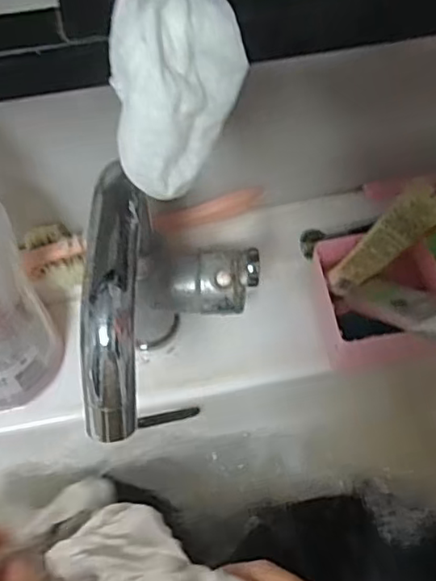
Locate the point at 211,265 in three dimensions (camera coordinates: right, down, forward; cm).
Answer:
(-0.4, -1.7, 40.9)

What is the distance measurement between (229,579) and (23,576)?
14.6 cm

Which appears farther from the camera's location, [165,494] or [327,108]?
[165,494]

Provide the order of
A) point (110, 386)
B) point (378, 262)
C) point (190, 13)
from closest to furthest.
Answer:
point (190, 13) → point (110, 386) → point (378, 262)

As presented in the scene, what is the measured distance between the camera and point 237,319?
49.1 cm

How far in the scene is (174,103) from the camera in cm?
18.7

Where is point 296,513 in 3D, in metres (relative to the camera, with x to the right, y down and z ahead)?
(0.063, 0.180, 0.501)

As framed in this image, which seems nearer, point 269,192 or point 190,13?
point 190,13

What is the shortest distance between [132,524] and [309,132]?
1.033 ft

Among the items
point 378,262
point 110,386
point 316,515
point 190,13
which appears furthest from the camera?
point 316,515

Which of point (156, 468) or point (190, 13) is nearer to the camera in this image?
point (190, 13)

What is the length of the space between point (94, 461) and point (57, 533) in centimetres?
6.2

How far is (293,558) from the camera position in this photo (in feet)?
1.581

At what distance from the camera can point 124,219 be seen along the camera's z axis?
0.914 ft

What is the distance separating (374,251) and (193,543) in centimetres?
28.2

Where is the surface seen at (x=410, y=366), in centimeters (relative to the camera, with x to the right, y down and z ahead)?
(17.1, 6.8, 55.7)

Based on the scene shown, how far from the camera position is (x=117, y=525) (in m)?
0.429

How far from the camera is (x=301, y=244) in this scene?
1.585 ft

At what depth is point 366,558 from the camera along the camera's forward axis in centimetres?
48.8

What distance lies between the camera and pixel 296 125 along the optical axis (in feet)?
1.547

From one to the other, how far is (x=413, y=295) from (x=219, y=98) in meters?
0.271

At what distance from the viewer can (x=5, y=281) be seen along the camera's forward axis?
0.365m

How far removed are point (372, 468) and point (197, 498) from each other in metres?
0.149
